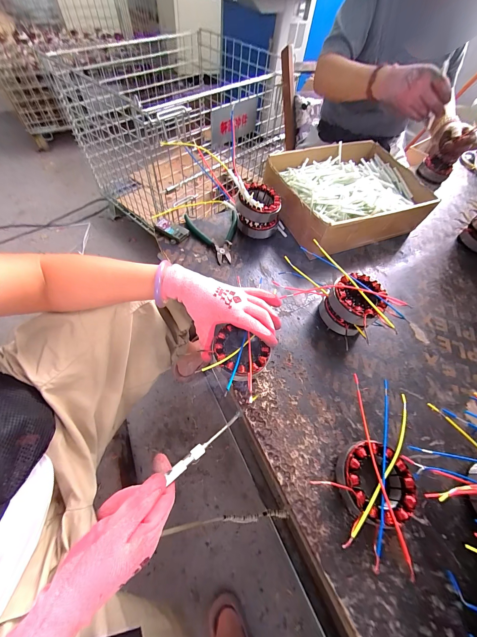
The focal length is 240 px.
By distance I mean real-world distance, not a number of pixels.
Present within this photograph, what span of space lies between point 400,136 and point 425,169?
0.273 m

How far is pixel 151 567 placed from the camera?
64.2 cm

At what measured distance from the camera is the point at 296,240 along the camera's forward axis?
20.83 inches

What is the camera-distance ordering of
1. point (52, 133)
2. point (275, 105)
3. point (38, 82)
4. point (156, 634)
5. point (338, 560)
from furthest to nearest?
point (52, 133), point (38, 82), point (275, 105), point (156, 634), point (338, 560)

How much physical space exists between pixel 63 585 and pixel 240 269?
0.446m

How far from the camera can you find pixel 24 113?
4.625 ft

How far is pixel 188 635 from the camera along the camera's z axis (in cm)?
47.0

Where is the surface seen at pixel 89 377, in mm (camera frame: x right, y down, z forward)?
(-237, 93, 389)

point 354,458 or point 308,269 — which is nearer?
point 354,458

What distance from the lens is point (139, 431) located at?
2.763ft

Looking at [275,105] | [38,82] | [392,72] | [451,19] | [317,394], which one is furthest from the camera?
[38,82]

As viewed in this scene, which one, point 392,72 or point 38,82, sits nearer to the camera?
point 392,72

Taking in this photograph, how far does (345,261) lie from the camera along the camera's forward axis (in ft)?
1.746

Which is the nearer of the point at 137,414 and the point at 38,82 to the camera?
the point at 137,414

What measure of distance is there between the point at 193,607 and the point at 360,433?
0.679m

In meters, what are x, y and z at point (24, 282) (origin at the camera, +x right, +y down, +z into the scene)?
(-0.264, -0.045, 0.302)

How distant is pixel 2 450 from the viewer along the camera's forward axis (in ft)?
0.935

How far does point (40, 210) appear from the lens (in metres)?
1.430

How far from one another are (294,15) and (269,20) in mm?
169

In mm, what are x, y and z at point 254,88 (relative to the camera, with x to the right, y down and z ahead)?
(68, -975, 1038)

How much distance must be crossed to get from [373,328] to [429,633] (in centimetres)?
36.7

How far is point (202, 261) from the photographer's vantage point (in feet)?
1.593

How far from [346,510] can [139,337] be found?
0.406 metres
